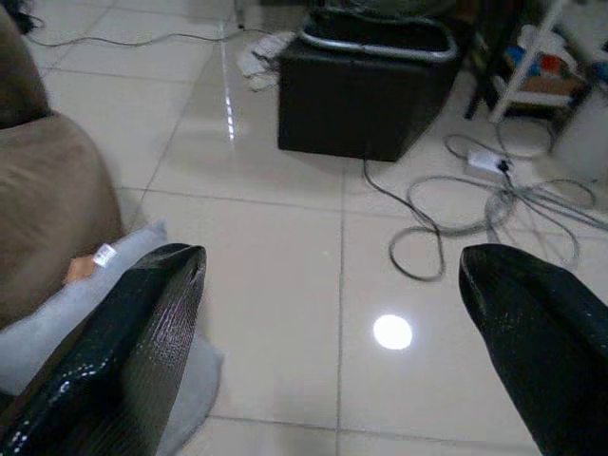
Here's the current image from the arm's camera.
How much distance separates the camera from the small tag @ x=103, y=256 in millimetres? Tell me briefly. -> About 496mm.
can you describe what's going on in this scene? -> it's an indoor room with a shiny, light tiled floor, seen between two dark gripper fingers. there's a black box-like thing near the top, a tangle of cables on the right, and a brown padded seat with some grey fabric on the left. a white power strip sits among the cables.
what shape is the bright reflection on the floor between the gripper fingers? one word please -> round
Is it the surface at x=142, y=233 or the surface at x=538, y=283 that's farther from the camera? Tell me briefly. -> The surface at x=142, y=233 is farther.
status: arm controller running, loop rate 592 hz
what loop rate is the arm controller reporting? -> 592 hz
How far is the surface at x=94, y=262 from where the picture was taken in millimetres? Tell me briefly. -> About 492mm from the camera.
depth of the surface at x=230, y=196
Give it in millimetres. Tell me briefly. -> About 1032mm from the camera.
